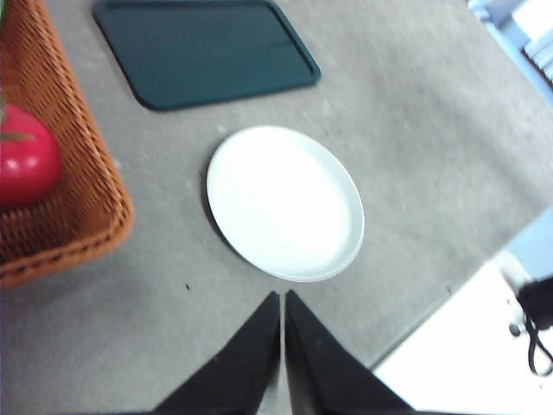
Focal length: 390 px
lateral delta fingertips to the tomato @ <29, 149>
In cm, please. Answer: 17.4 cm left or so.
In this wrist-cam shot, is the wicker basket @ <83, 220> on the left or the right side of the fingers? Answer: I'm going with left.
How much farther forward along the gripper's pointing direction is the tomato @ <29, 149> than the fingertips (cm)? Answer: Looks like 16.2 cm.
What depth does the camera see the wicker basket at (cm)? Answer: Estimated at 32.0 cm.
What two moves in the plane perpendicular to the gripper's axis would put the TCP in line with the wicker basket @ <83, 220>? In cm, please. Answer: It's 16.3 cm left and 5.1 cm down in the gripper's frame.
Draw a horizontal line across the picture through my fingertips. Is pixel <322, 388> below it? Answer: Yes.
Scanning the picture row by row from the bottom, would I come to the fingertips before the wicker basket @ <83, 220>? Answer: Yes.
